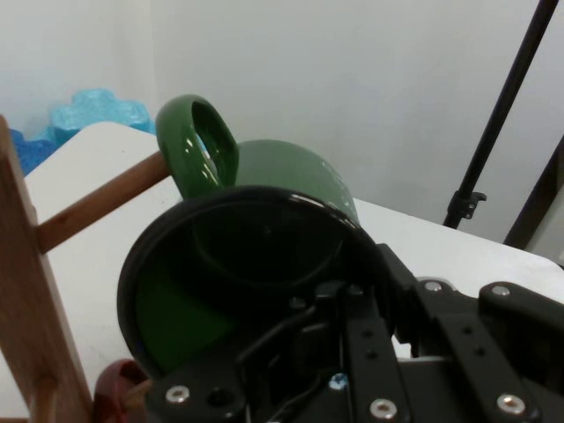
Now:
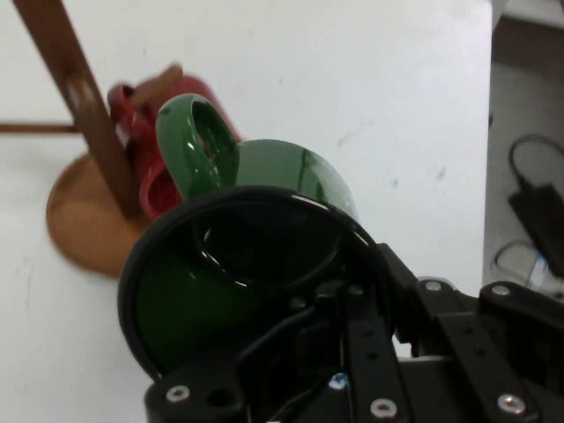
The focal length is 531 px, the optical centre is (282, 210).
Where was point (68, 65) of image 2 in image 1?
[40, 373]
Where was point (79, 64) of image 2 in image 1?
[58, 372]
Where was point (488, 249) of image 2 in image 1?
out of view
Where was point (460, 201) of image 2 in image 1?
out of view
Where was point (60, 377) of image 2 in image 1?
out of view
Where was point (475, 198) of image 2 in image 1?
out of view
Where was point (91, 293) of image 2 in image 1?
out of view
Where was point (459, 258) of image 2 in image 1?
out of view
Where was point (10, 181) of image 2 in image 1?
out of view
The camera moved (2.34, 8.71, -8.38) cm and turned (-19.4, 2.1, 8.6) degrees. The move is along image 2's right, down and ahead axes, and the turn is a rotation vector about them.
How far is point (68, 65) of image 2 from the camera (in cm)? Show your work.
In image 1: (40, 373)
Lens distortion: small
Corrected for the turn = (40, 373) rotated by (19.4, -2.1, -8.6) degrees = (43, 224)
Shift in y = 224 − 65 = 159 px
Pixels from centre = 224 − 210 = 14 px
Depth = (focal length × move down − pixels from centre × move ahead) ÷ shift = (531 × 8.71 − 14 × (-8.38)) ÷ 159 = (4625.01 − (-117.32)) ÷ 159 = 4742.33 ÷ 159 = 29.8 cm
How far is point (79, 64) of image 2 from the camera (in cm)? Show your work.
In image 1: (58, 372)
Lens distortion: small
Corrected for the turn = (58, 372) rotated by (19.4, -2.1, -8.6) degrees = (60, 221)
Shift in y = 221 − 64 = 157 px
Pixels from centre = 221 − 210 = 11 px
Depth = (focal length × move down − pixels from centre × move ahead) ÷ shift = (531 × 8.71 − 11 × (-8.38)) ÷ 157 = (4625.01 − (-92.18)) ÷ 157 = 4717.19 ÷ 157 = 30.0 cm
